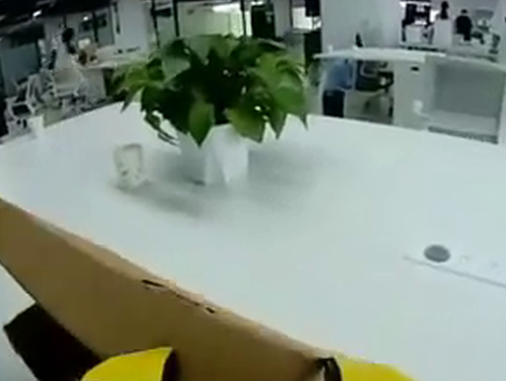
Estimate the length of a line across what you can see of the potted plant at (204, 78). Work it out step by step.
Actual span ≈ 24.1 cm
Edge pixels: (173, 40), (257, 141)
Span in the image = sqrt((257 - 173)^2 + (141 - 40)^2) = 131 px
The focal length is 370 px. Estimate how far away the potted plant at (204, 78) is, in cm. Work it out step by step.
Depth = focal length * actual span / span in the image = 370 * 24.1 / 131 = 68.1 cm
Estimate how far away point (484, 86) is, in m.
1.485
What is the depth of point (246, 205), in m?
0.662
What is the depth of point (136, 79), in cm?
66.2
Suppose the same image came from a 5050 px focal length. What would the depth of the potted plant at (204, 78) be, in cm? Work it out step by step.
Depth = focal length * actual span / span in the image = 5050 * 24.1 / 131 = 929.0 cm
